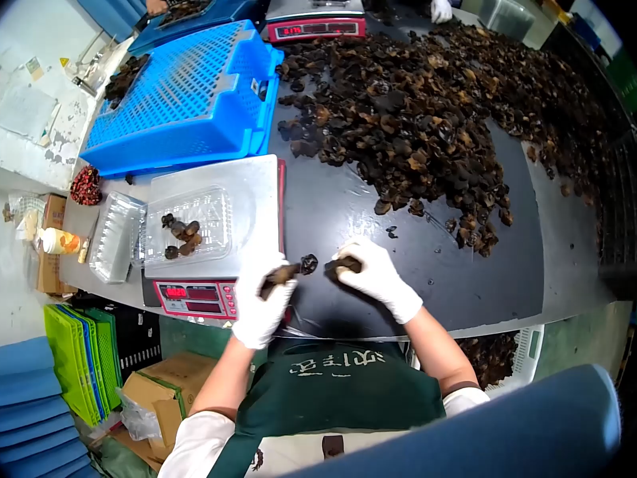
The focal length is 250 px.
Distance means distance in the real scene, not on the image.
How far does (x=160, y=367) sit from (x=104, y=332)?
354 mm

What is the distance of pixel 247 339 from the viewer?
30.3 cm

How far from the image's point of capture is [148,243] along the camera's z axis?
410mm

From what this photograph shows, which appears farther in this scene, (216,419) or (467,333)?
(467,333)

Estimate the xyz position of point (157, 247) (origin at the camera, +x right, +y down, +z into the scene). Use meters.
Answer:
(-0.317, 0.015, 0.409)

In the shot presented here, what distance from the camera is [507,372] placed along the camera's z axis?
2.327 ft

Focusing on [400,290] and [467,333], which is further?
[467,333]

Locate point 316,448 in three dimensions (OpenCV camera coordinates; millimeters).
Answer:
(3, 218, 186)

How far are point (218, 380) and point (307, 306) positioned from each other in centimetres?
23.1

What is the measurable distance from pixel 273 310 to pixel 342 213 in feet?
0.874

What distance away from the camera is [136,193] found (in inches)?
22.01

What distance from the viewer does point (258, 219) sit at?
1.313 feet

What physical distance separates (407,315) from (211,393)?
0.331m

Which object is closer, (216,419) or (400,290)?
(216,419)

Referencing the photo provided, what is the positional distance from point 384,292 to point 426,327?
0.094m

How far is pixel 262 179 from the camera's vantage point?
41.2 centimetres

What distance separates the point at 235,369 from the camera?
29.7cm

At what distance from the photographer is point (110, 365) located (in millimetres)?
786

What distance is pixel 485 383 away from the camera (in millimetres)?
691

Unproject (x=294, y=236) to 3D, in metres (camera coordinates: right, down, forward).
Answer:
(-0.049, -0.006, 0.504)

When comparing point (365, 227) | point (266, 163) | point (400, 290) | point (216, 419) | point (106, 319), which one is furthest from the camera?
point (106, 319)

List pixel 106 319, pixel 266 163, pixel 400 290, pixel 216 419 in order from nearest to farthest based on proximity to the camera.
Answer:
pixel 216 419 < pixel 400 290 < pixel 266 163 < pixel 106 319

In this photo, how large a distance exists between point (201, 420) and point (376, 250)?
37.4 cm
